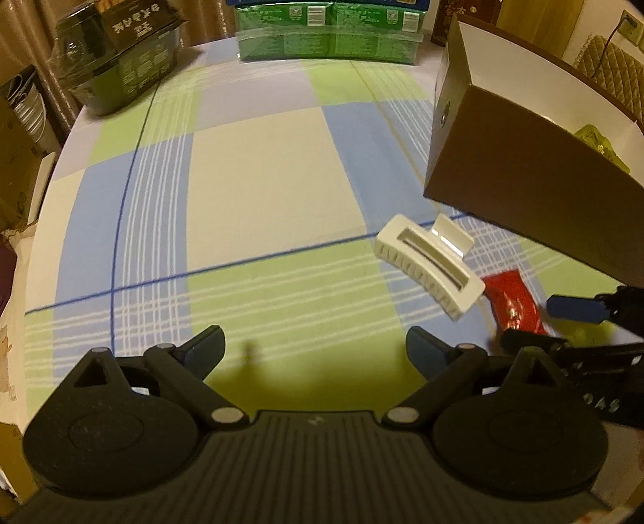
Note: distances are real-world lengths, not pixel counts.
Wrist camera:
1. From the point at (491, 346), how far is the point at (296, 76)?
36.9 cm
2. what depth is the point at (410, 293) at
21.0 cm, roughly.
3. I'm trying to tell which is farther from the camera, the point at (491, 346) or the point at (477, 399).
It would be the point at (491, 346).
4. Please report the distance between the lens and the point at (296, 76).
Roughly 33.8 cm from the viewpoint.
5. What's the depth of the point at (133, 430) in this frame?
It's about 4.8 cm away.
